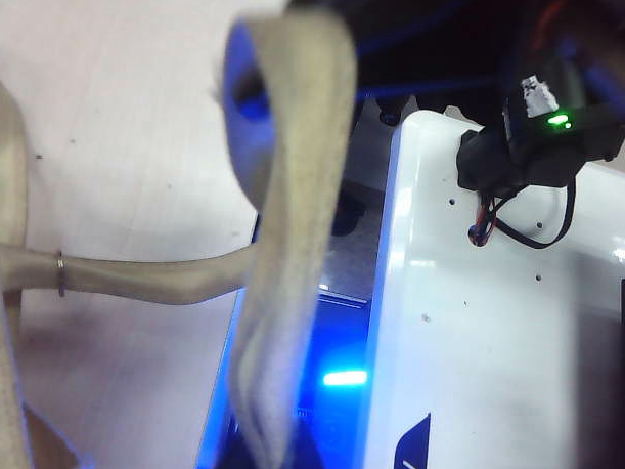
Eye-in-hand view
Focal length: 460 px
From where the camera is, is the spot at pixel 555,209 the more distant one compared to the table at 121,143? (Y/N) Y
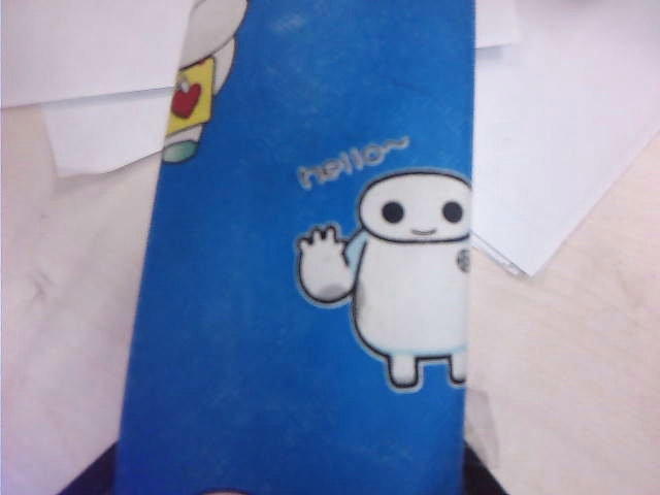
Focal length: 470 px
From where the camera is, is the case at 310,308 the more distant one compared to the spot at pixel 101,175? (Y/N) N
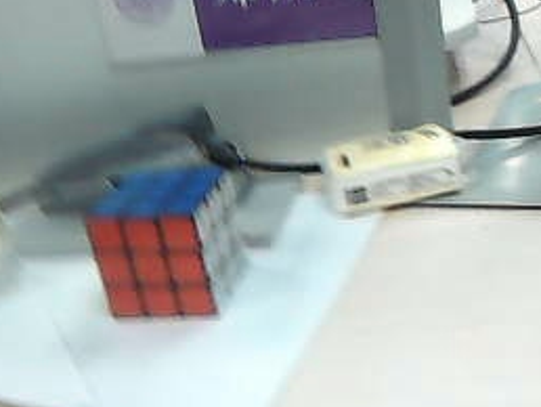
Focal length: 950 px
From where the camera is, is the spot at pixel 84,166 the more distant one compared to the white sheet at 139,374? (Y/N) Y
